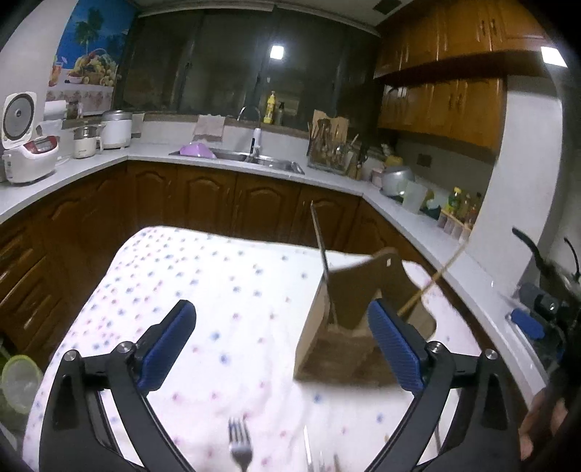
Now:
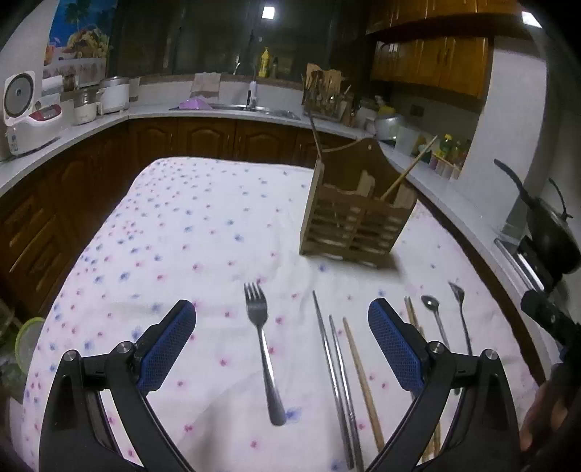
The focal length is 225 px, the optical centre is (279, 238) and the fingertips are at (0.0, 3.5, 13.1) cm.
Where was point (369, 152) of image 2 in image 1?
[387, 268]
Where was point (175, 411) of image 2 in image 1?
out of view
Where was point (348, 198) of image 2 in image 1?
[355, 340]
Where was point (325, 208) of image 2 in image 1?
[326, 349]
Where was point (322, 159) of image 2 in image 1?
[328, 283]
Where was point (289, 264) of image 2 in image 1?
[280, 396]
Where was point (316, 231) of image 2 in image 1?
[314, 357]
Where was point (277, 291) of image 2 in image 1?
[265, 427]
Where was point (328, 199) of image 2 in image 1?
[330, 342]
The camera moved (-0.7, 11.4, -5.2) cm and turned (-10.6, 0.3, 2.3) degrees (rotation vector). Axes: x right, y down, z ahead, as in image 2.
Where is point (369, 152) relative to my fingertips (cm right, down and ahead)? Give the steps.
In image 1: (387, 268)
Lens distortion: too large to triangulate
Depth ≈ 29.6 cm
Right of the camera ≈ 13.3 cm
Down from the camera ≈ -12.8 cm
From the fingertips = (right, down, depth) - fingertips = (13.3, -12.8, 29.6) - (0.0, 3.5, 13.1) = (13.3, -16.3, 16.5) cm
Would the fingertips close on that exact spot? no
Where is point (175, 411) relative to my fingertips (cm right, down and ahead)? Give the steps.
In image 1: out of view, so can't triangulate
Depth ≈ 13.7 cm
Right of the camera ≈ -9.1 cm
Down from the camera ≈ 15.2 cm
From the fingertips = (right, down, depth) - fingertips = (-9.1, 15.2, 13.7) - (0.0, 3.5, 13.1) = (-9.1, 11.7, 0.6) cm
Would the fingertips close on that exact spot? no
